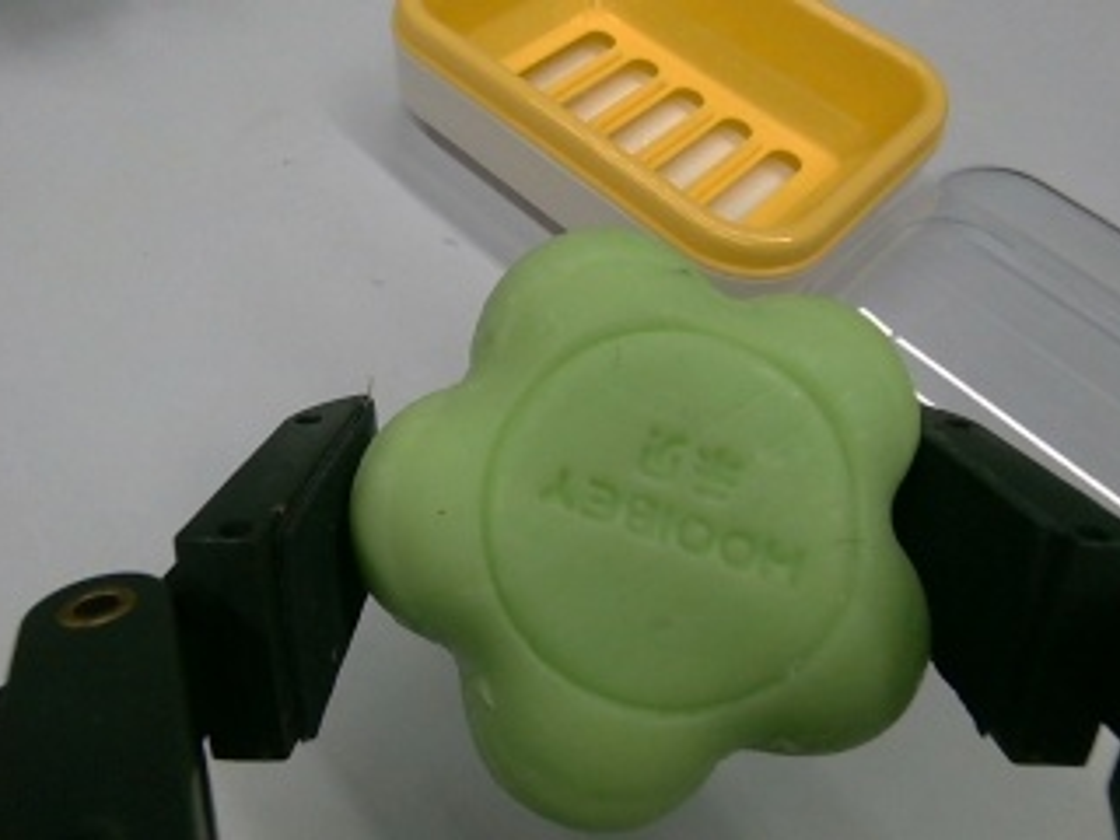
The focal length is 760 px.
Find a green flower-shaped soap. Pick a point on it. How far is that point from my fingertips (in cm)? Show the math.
Where the fingertips would meet: pixel (615, 464), depth ≈ 11.2 cm
Green flower-shaped soap: pixel (624, 537), depth ≈ 7.2 cm
Forward = object depth - fingertip depth = 7.2 - 11.2 = -4.0 cm
Right of the fingertips ≈ -0.2 cm
Down from the fingertips ≈ 0.5 cm
Total distance = √(forward² + right² + down²) = √((-4.0)² + (-0.2)² + 0.5²) = 4.0 cm
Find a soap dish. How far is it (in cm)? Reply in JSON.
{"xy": [708, 120], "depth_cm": 21.7}
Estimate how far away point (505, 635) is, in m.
0.071
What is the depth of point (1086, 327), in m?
0.200
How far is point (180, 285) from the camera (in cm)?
18.6
